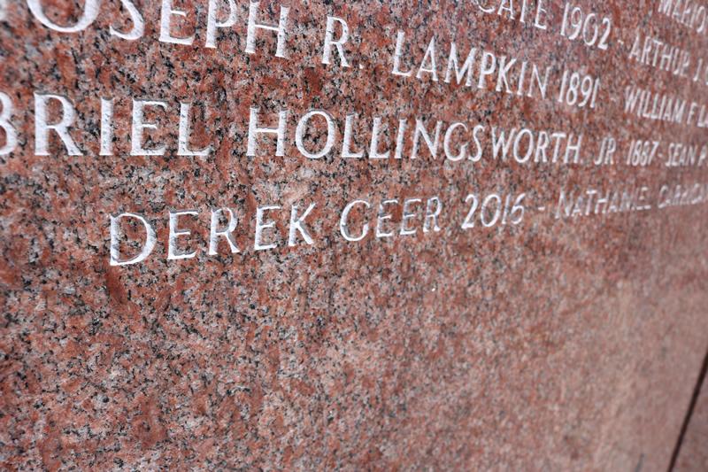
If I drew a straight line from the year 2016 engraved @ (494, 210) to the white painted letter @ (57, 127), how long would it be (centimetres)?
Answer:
Just about 27.9cm.
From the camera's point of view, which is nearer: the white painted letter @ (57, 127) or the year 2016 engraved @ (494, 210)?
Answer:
Looks like the white painted letter.
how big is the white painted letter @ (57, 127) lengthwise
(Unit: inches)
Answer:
Estimated 1.0in.
